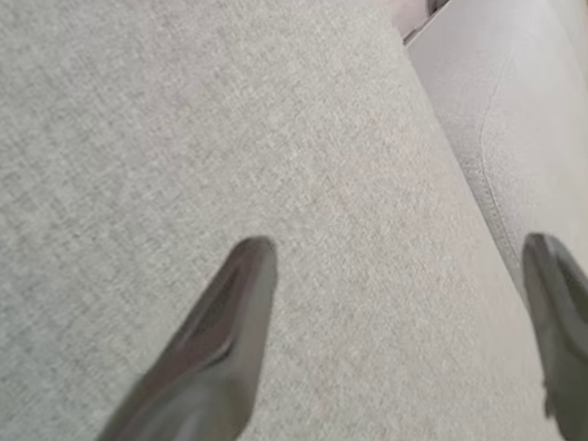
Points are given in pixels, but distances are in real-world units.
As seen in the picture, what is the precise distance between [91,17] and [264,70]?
69 mm

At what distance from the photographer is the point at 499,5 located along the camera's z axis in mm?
1190

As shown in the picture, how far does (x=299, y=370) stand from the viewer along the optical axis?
0.650ft

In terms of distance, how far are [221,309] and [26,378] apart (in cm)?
6.7

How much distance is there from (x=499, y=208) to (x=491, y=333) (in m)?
0.31

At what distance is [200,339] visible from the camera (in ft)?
0.28

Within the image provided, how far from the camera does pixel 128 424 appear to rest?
0.07 metres

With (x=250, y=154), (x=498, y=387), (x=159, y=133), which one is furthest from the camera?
(x=498, y=387)

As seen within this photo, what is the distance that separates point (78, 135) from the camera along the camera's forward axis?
16.0 centimetres

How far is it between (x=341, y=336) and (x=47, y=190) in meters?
0.11

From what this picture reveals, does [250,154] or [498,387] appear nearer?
[250,154]

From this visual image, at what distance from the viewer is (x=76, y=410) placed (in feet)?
0.47

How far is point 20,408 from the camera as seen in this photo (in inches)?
5.31

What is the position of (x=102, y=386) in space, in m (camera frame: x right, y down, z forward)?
(-0.042, 0.037, 0.149)

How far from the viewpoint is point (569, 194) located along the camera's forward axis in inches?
30.96

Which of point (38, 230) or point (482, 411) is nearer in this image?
point (38, 230)

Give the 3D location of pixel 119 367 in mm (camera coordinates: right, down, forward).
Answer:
(-39, 34, 153)

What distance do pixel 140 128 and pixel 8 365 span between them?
0.225 ft

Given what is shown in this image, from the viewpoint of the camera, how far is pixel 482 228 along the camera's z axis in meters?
0.42

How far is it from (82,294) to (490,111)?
625 millimetres

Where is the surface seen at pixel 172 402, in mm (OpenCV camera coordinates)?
(-13, 21, 75)

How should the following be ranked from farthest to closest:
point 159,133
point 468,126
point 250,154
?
point 468,126 → point 250,154 → point 159,133
